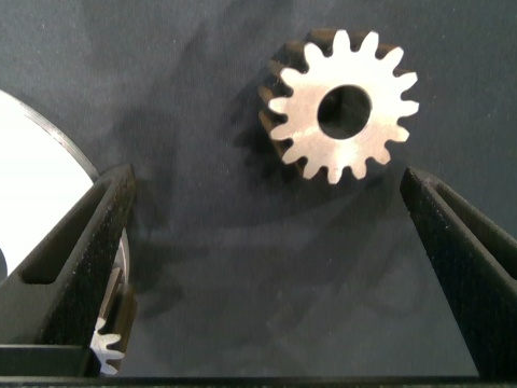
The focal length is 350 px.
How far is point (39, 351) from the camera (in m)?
0.060
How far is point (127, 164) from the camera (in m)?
0.118
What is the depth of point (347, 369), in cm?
17.3
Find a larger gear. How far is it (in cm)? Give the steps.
Location: (346, 73)
Edges: (338, 30), (338, 181)
Size in the image = 181 - 30 = 151 px
Actual size ≈ 4.3 cm
Depth = focal length · actual size / size in the image = 350 · 4.3 / 151 = 10.0 cm
